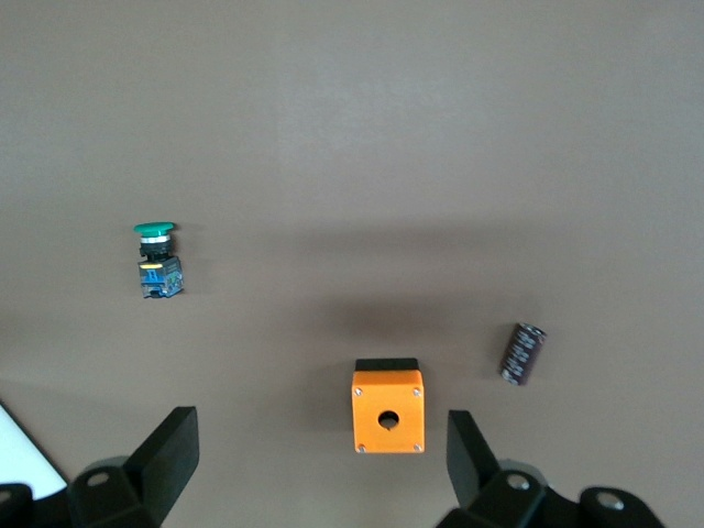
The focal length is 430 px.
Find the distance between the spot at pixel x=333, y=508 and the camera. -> The camera is 540 mm from the spot at pixel x=333, y=508.
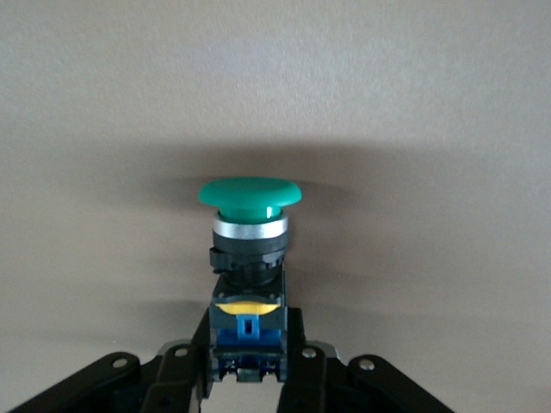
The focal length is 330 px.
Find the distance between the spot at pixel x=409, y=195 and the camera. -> The camera is 142 mm from the spot at pixel x=409, y=195.
